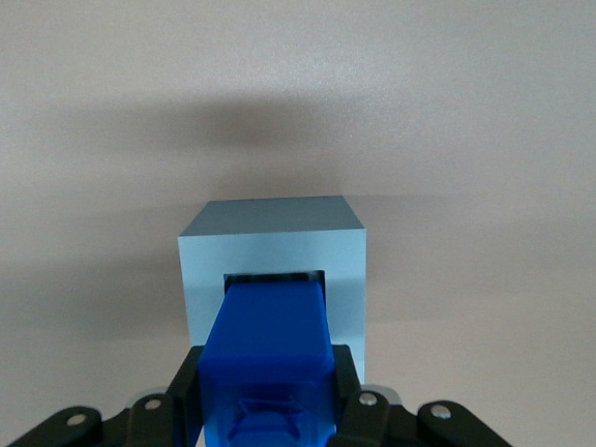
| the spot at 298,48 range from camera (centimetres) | 25 |
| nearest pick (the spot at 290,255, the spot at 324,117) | spot at 290,255 |
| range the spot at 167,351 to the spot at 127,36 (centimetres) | 22 |
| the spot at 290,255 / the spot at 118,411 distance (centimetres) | 22 |
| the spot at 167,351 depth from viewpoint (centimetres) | 30 |
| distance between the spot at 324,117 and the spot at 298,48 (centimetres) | 5 |
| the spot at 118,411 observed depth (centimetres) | 31 |
